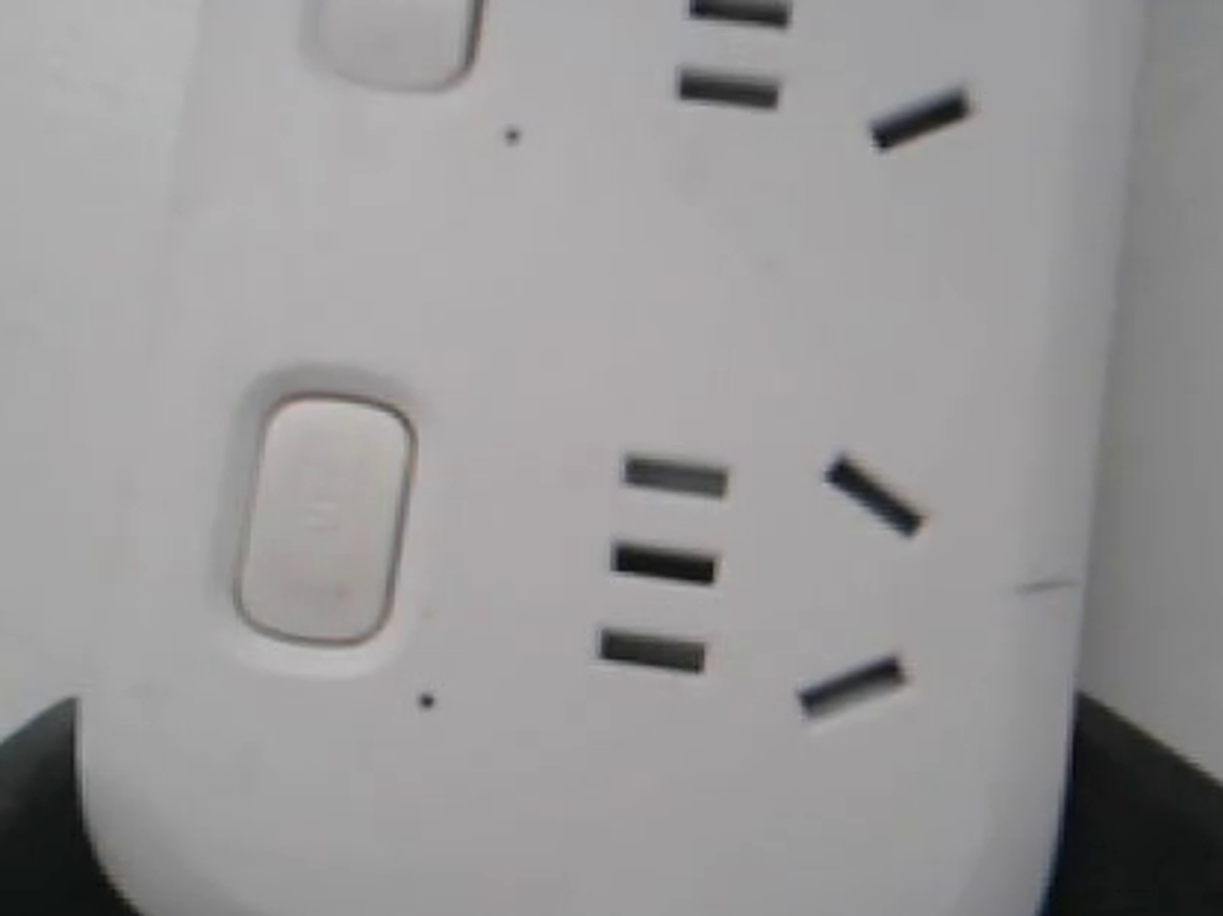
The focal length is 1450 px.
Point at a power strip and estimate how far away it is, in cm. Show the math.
Pixel: (605, 564)
Endpoints: (157, 359), (1095, 454)
Size in pixels = sqrt((1095 - 157)^2 + (454 - 359)^2) = 943 px
Physical size ≈ 6.6 cm
Depth = focal length * physical size / size in pixels = 1450 * 6.6 / 943 = 10.1 cm
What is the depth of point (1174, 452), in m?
0.13
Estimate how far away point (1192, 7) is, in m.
0.14
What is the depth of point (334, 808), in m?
0.10
